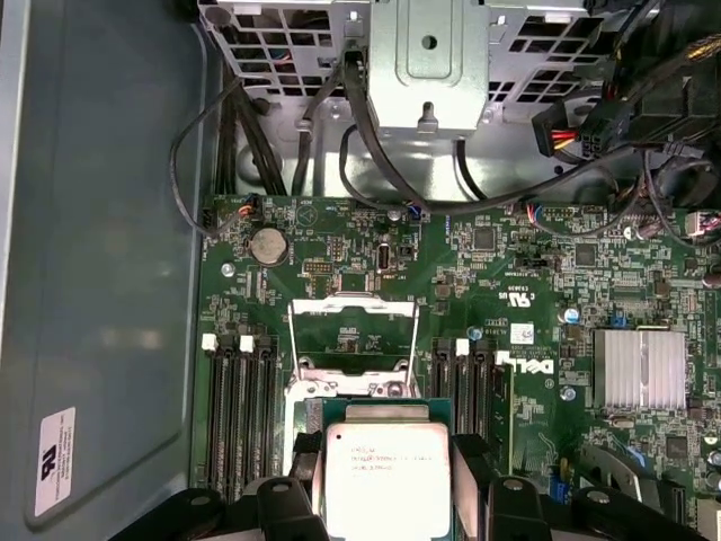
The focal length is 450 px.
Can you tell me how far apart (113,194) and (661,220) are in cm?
27.5

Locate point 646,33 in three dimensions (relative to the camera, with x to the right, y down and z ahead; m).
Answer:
(0.119, -0.102, 0.184)

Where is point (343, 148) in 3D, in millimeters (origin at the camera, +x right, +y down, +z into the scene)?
(-10, -75, 260)

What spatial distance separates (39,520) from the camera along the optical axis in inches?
5.40

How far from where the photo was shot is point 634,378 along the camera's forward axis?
23.9 cm

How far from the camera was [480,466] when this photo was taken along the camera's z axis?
122 mm

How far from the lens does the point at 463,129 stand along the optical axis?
7.02 inches

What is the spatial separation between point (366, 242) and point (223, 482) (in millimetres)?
156

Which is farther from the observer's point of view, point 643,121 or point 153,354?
point 153,354

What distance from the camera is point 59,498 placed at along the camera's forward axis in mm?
145

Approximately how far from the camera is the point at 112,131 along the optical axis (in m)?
0.166

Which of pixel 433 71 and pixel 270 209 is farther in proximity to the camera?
pixel 270 209

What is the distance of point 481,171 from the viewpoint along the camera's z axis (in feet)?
0.890

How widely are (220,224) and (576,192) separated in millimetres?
214

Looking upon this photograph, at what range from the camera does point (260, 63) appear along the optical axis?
0.764 feet

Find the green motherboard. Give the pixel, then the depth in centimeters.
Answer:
[530, 282], 25.4 centimeters

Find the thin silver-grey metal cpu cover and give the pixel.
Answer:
(353, 327)

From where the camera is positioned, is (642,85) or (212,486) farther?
(212,486)

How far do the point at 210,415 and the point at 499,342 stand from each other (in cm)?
16.7
